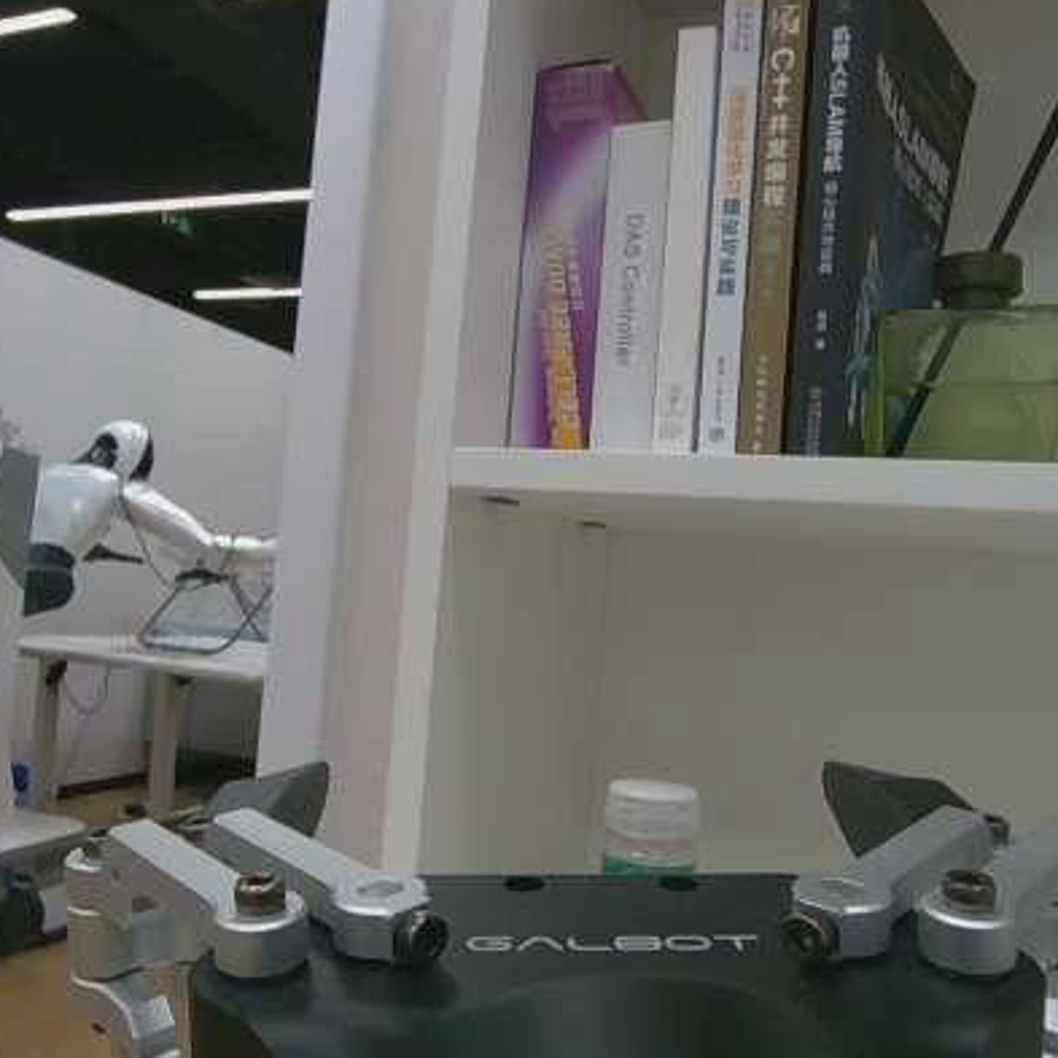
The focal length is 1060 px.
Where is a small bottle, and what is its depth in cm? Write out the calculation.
Position in the image: (647, 819)
Edge pixels: (607, 826), (698, 826)
Span in the image = 698 - 607 = 91 px
True span ~ 3.9 cm
Depth = focal length * true span / span in the image = 1060 * 3.9 / 91 = 45.4 cm
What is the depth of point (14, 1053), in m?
2.114
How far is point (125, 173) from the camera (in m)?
6.963
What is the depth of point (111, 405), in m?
4.392
